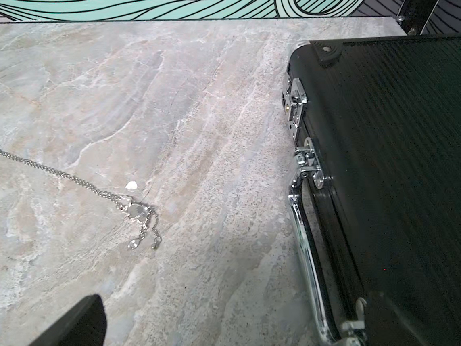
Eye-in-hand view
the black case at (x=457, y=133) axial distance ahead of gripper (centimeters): 9.1
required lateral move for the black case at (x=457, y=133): right
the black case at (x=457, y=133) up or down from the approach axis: up
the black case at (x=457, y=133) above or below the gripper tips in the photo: above
